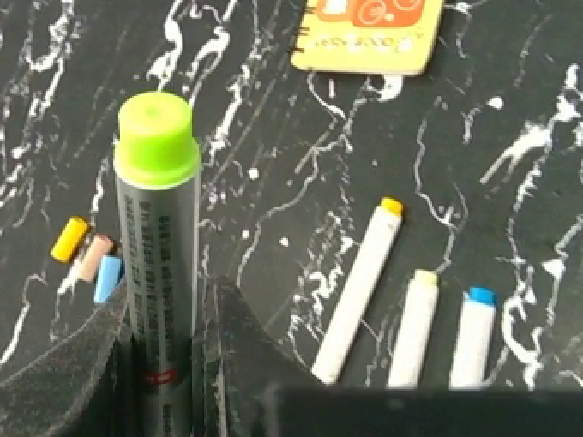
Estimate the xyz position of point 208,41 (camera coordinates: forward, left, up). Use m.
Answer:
(0.439, 0.055, 0.116)

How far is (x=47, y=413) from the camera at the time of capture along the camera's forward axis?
7.2cm

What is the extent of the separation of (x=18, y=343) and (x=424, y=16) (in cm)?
34.1

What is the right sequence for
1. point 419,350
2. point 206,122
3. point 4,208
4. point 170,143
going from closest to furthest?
1. point 170,143
2. point 419,350
3. point 206,122
4. point 4,208

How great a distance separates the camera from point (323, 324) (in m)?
0.342

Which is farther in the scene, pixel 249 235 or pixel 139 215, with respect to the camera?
pixel 249 235

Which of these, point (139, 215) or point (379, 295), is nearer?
point (139, 215)

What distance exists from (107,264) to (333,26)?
0.200 m

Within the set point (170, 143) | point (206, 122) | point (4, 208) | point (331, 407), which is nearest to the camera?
point (331, 407)

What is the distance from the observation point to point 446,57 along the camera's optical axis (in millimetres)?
347

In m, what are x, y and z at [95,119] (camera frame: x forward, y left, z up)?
(0.479, 0.143, 0.073)

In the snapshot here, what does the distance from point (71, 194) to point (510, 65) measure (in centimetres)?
30.2

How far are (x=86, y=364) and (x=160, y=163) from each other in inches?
1.15

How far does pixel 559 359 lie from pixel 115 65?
0.351 m

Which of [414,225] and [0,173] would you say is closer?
[414,225]

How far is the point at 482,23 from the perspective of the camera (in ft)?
1.121

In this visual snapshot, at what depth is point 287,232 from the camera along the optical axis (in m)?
0.367

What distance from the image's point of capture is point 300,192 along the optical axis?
37.0 cm

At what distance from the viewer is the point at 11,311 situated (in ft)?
1.550

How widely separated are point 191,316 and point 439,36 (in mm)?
281

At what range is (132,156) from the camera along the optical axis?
0.085m

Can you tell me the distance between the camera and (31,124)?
52.1cm

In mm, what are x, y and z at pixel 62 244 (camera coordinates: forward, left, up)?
(446, 156, -18)
